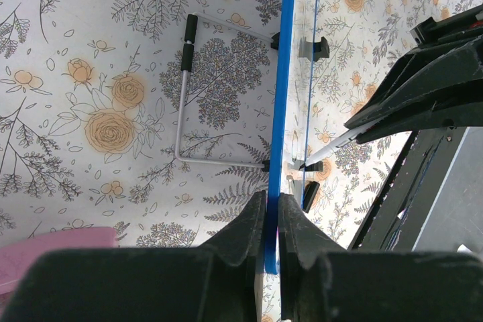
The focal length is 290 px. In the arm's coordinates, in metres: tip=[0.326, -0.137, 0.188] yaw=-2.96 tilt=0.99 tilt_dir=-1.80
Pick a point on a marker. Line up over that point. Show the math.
Marker: at (348, 137)
Where the gripper would land: (190, 181)
Offset right in the image ≈ 0.106 m
Offset up in the image ≈ 0.042 m
Image right, in the arm's axes = (cos(yaw), sin(yaw)) = (cos(-2.96), sin(-2.96)) = (-0.984, -0.181)
Image up, in the arm's axes = (-sin(yaw), cos(yaw)) = (0.181, -0.984)
Move = offset right * image right + offset up * image up = 0.106 * (-0.984, -0.181) + 0.042 * (0.181, -0.984) = (-0.097, -0.061) m
New position = tip + move = (0.326, -0.137) + (-0.097, -0.061) = (0.229, -0.198) m
Length of the move = sqrt((-0.097)^2 + (-0.061)^2) = 0.115 m
Lined up before moving (within 0.02 m)? 0.115 >= 0.02, so no
